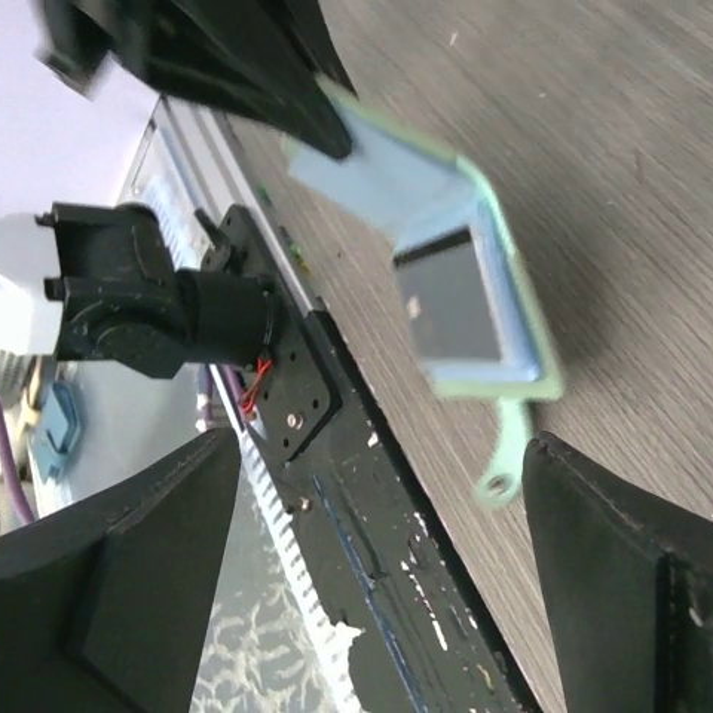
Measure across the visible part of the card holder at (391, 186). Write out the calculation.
True span: about 16.5 cm
Edges: (333, 82), (531, 419)
Apparent span = sqrt((531 - 333)^2 + (419 - 82)^2) = 391 px
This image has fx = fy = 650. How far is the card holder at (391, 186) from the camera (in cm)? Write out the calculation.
Distance = focal length * true span / apparent span = 650 * 16.5 / 391 = 27.4 cm
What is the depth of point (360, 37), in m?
0.403
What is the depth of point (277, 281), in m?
0.442
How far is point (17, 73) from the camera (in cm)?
55.5
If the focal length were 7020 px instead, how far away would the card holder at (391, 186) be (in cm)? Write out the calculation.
Distance = focal length * true span / apparent span = 7020 * 16.5 / 391 = 296.2 cm
